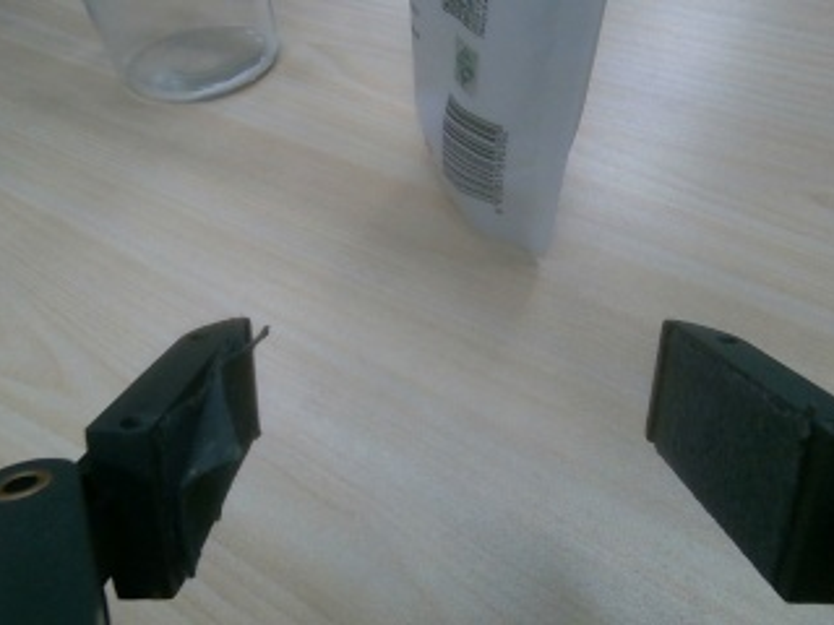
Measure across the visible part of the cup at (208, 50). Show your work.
True size ~ 7.6 cm
Edge pixels: (108, 50), (277, 50)
Size in pixels = 277 - 108 = 169 px
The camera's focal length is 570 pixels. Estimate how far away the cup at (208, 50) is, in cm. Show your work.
Depth = focal length * true size / size in pixels = 570 * 7.6 / 169 = 25.6 cm
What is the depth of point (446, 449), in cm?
15.4
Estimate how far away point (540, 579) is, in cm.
13.3
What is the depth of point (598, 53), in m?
0.270
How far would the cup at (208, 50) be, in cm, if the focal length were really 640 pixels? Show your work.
Depth = focal length * true size / size in pixels = 640 * 7.6 / 169 = 28.8 cm
